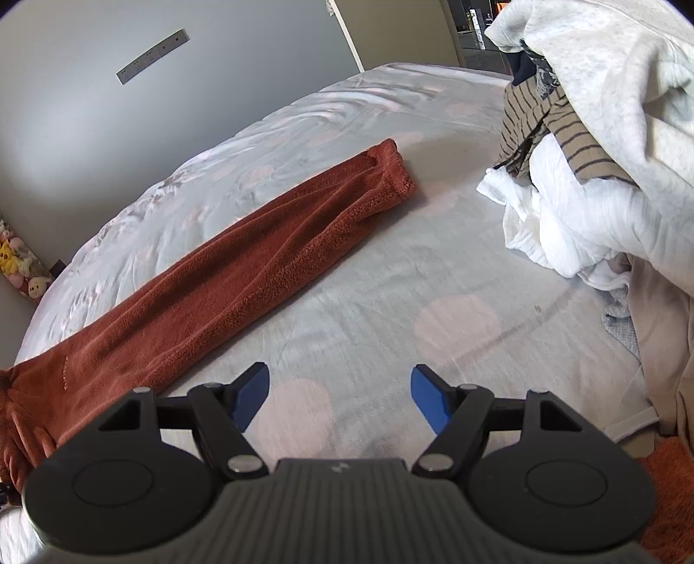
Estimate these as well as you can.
What's the depth to the trouser leg near column 243, row 260? Roughly is fine. Use a full sentence. The distance from the camera to the trouser leg near column 243, row 260 is 40 centimetres.
In this image, is the surface at column 476, row 295 over 40 centimetres away from the camera? No.
Tell me how far into the scene the surface at column 286, row 234 sits, measured from the camera. Roughly is fine. Use a full sentence. The z-distance from the camera to the surface at column 286, row 234 is 39 centimetres.
The surface at column 446, row 76 and the surface at column 527, row 196: which of them is farther from the lens? Use a full sentence. Comparing the surface at column 446, row 76 with the surface at column 527, row 196, the object at greater depth is the surface at column 446, row 76.
Quick one: depth of the surface at column 396, row 88? Roughly is fine. Use a full sentence. Looking through the camera, the surface at column 396, row 88 is about 69 centimetres away.
